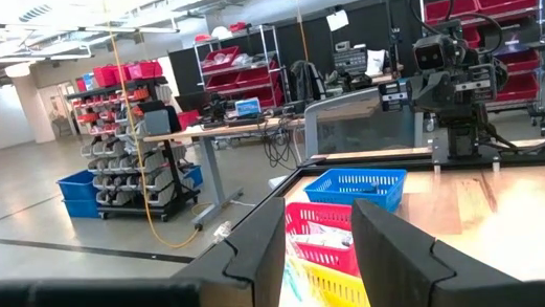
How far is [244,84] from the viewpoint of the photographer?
543.9 centimetres

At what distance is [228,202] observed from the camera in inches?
129.47

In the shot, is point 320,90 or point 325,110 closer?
point 325,110

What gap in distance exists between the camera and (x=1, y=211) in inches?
163.39

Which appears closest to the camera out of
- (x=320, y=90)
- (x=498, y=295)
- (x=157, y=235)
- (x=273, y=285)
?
(x=498, y=295)

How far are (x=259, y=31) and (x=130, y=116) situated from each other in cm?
289.2

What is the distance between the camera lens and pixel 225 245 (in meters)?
0.07

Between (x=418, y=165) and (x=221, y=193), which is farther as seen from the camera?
(x=221, y=193)

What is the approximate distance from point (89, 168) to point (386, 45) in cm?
380.2

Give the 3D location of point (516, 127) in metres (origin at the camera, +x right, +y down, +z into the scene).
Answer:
(2.453, -0.264, 3.259)

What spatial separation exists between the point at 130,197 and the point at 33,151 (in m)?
3.55

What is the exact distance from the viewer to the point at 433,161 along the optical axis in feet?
2.29

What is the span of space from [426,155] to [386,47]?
407.8cm

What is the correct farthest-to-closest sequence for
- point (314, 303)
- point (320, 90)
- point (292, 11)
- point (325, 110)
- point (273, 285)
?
point (292, 11)
point (320, 90)
point (325, 110)
point (314, 303)
point (273, 285)

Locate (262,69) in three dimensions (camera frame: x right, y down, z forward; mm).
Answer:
(-156, -1311, 5345)

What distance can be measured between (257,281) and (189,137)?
101.05 inches

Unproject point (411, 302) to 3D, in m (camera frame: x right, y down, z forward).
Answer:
(0.027, 0.029, 0.064)

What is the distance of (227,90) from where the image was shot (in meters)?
5.50

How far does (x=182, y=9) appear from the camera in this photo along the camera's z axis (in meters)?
5.19

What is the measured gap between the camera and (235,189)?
11.653 ft

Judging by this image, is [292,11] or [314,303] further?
[292,11]

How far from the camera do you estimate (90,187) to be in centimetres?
357.6

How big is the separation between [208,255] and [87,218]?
4.13 meters
